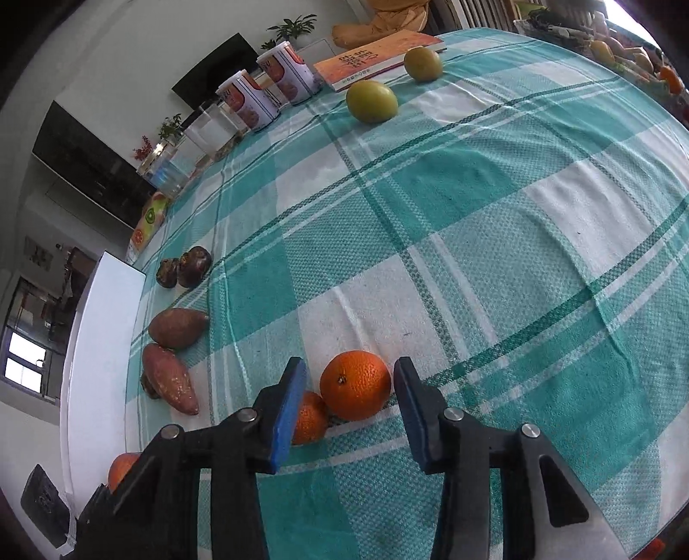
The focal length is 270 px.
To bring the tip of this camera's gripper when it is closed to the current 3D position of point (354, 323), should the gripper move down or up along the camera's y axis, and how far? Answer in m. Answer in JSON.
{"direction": "up", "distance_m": 0.021}

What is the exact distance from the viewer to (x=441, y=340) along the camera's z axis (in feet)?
0.417

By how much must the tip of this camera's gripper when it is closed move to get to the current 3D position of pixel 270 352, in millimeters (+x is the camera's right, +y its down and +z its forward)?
(-54, 2, 44)

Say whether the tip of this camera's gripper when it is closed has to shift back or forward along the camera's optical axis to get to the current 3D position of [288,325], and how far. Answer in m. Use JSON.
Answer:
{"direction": "forward", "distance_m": 0.046}

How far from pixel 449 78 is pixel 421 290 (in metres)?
0.275

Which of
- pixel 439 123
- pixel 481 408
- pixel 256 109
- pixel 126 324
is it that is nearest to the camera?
pixel 481 408

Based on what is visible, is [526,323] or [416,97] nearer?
[526,323]

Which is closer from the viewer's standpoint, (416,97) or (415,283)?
(415,283)

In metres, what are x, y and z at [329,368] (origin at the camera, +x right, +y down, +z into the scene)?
(-0.009, 0.034, 0.123)

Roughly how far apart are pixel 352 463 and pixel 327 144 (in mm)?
287

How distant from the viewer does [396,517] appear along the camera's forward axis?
0.315 feet

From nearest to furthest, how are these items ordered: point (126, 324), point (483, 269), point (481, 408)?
point (481, 408), point (483, 269), point (126, 324)

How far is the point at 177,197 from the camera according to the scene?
450 mm

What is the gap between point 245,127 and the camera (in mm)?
418

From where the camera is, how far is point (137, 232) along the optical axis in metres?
0.441

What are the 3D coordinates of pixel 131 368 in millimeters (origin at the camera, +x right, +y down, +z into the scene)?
(-320, 107, 284)

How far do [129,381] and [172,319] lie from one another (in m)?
0.211

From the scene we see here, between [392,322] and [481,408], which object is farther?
[392,322]

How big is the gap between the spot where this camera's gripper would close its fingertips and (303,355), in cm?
4.2

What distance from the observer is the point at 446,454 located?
0.063 m

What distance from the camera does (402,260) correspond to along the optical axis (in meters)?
0.156

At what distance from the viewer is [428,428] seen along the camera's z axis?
0.071 m

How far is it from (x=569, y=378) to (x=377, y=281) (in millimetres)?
121

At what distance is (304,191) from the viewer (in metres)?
0.230

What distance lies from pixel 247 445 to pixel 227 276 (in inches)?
7.82

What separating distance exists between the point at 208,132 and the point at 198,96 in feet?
8.271

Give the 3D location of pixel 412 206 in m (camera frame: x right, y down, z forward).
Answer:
(0.043, -0.060, 0.168)
